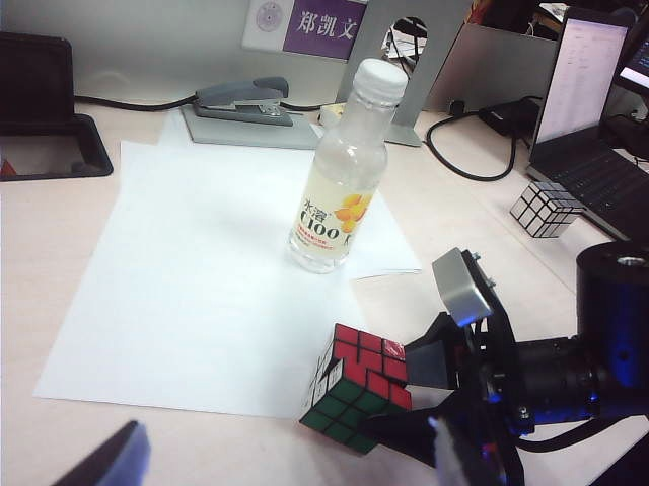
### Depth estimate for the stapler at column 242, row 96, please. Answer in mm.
609

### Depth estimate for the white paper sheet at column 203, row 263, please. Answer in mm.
424

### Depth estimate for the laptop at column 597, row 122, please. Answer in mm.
983

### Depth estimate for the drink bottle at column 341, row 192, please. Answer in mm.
399

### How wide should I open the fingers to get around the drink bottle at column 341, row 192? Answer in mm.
62

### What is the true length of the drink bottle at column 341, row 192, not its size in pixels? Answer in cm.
20

